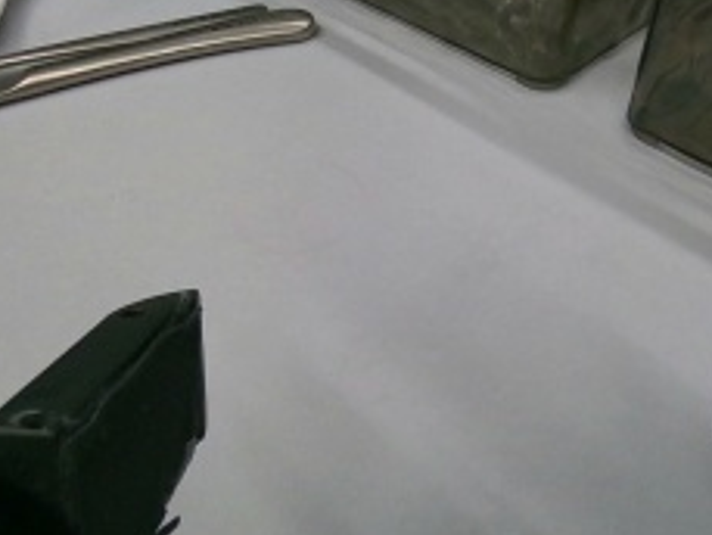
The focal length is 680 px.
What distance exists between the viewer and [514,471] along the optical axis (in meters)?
0.138

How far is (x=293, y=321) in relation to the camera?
0.171m

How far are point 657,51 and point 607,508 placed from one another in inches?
4.97

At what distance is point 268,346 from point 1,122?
0.148 meters

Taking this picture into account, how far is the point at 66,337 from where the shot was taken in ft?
0.577

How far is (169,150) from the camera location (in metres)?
0.225

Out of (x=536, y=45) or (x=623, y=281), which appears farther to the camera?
(x=536, y=45)

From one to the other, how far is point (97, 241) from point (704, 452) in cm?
16.6

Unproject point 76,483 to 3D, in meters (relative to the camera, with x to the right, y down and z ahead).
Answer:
(-0.026, 0.020, 0.064)

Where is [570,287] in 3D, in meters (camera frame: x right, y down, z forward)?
(0.054, 0.005, 0.168)

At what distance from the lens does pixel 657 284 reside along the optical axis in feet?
0.543

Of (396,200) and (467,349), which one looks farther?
(396,200)

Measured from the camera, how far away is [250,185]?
0.684ft

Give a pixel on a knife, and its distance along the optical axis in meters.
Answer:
(17, 91), 0.252 meters

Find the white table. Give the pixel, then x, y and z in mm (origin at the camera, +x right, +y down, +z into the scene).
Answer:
[405, 309], at (13, 11, 170)

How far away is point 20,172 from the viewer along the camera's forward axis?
22.5cm

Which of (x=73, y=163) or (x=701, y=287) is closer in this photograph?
(x=701, y=287)

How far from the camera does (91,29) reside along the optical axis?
0.287 m

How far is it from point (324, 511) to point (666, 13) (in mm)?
153
